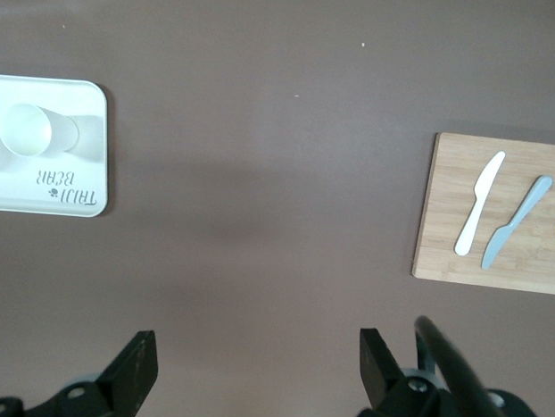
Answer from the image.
(1) Determine whether the spot at pixel 416,362 is positioned at a distance of less than 1 metre from the camera.
Solution: yep
(2) The spot at pixel 232,234 is how far from the camera? No need to be exact.
Solution: ~0.58 metres
(3) Has the spot at pixel 88,7 got more than 0.32 metres of space between it and the camera?
Solution: yep
(4) What's the z-distance of the spot at pixel 267,190 from the camera? No need to be exact.
Solution: ~0.57 metres
